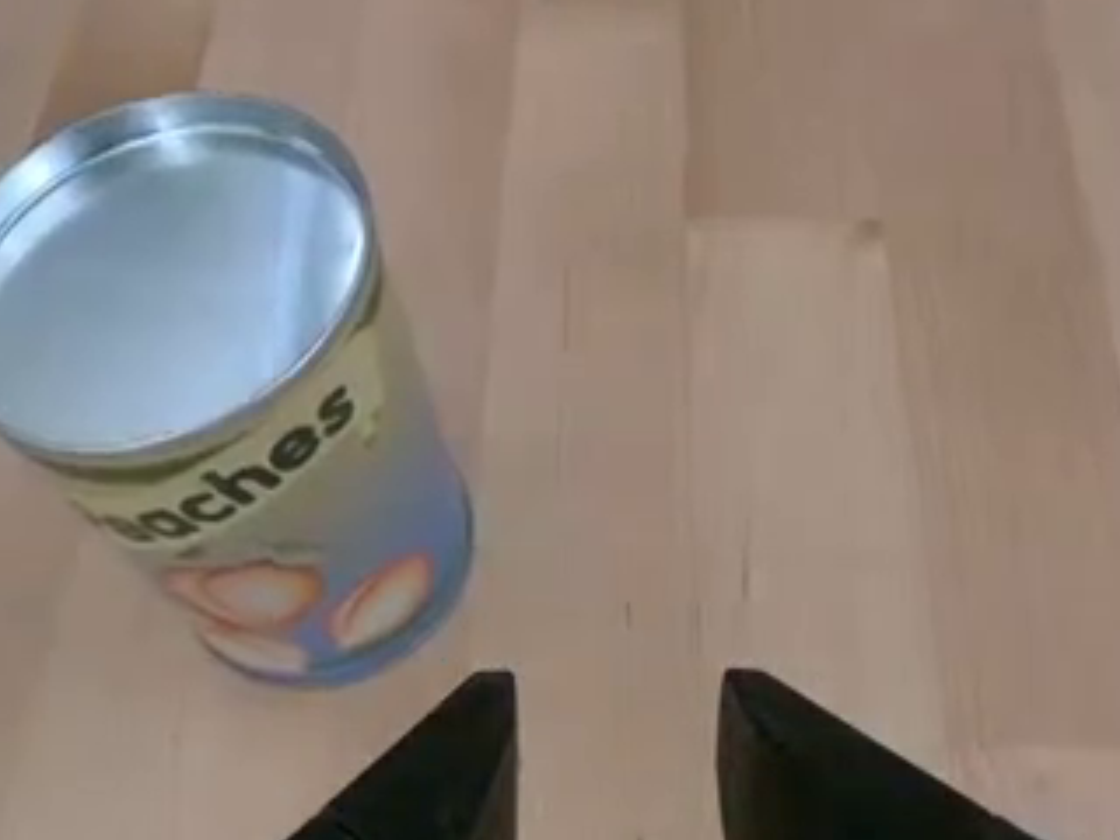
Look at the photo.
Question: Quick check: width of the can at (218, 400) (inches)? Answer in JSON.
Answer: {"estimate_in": 2.3}

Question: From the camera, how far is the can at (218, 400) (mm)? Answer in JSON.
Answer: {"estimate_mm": 155}

